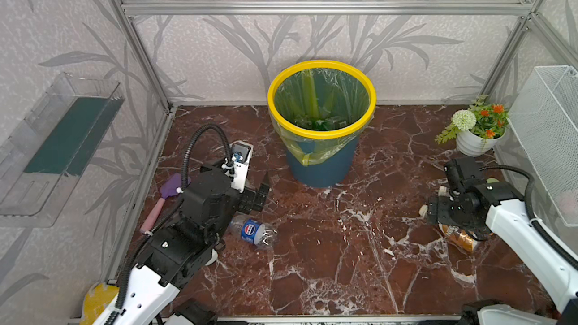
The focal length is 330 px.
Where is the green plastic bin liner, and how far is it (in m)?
(320, 99), 1.009 m
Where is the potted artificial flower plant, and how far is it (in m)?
(475, 129), 0.999 m
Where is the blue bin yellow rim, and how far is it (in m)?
(319, 109), 1.036 m
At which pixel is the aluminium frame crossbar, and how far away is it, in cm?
(153, 6), 97.3 cm
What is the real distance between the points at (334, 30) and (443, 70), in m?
0.430
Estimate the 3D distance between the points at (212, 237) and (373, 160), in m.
0.657
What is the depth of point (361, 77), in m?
0.890
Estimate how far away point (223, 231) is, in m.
0.560
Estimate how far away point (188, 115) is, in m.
1.213
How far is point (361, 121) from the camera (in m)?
0.786
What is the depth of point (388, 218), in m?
0.949
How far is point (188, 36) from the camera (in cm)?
106.4
